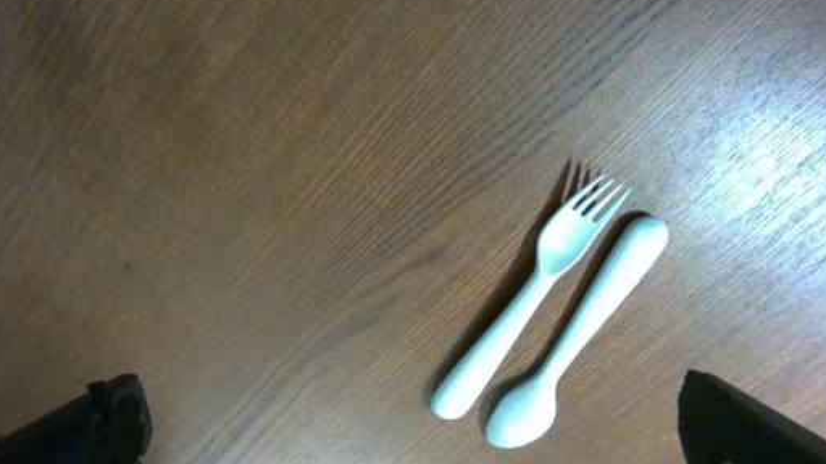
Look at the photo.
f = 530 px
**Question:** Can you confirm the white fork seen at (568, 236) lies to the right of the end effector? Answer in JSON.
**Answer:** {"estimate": true}

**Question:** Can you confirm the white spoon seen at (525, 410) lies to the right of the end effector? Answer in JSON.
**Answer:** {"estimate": true}

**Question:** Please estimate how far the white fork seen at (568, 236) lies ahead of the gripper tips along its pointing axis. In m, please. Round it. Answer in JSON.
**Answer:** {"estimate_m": 0.16}

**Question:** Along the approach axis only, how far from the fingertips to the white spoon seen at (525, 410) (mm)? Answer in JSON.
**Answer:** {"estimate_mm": 147}

